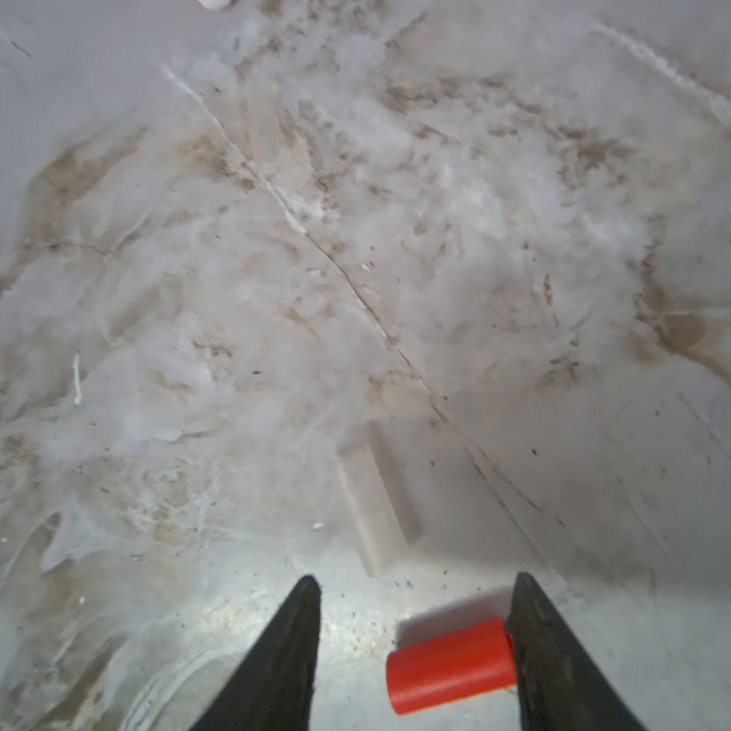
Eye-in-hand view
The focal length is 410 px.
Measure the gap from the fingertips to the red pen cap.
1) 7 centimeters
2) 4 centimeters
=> 2)
